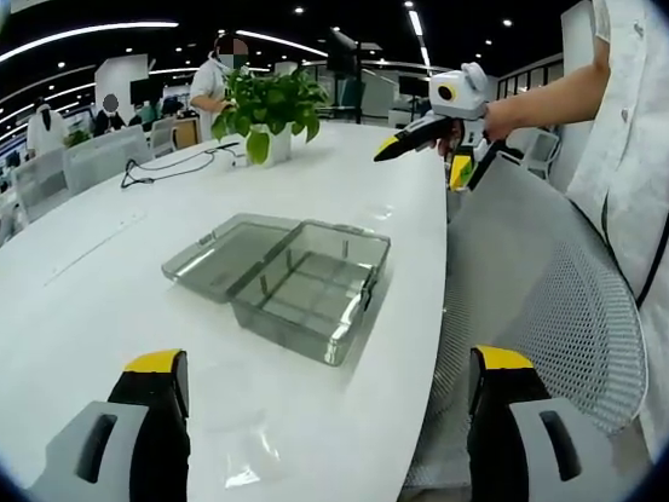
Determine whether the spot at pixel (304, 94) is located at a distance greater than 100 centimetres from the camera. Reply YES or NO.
NO
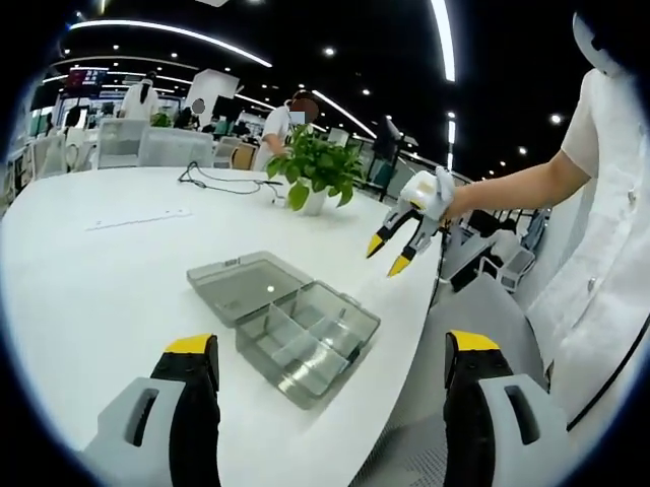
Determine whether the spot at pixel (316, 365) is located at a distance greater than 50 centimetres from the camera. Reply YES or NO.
NO
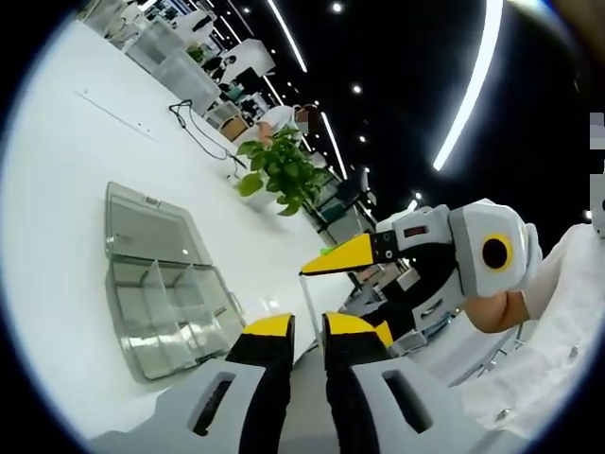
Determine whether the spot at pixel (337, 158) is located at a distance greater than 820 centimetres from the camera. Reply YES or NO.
NO
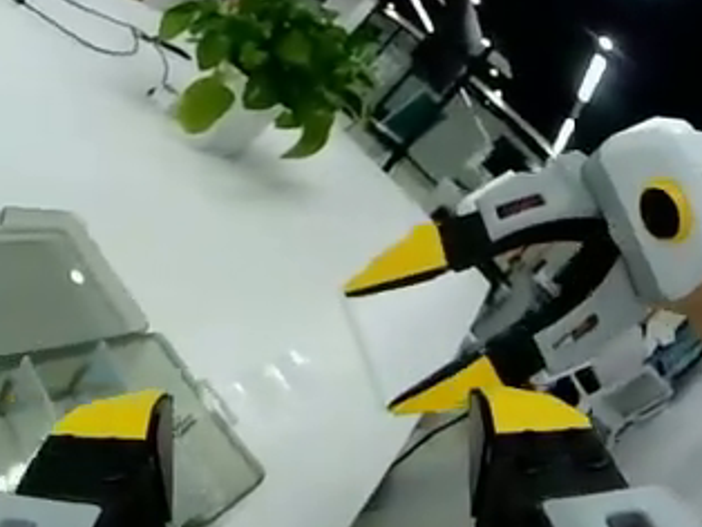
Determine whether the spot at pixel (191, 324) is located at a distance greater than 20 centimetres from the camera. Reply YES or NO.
YES
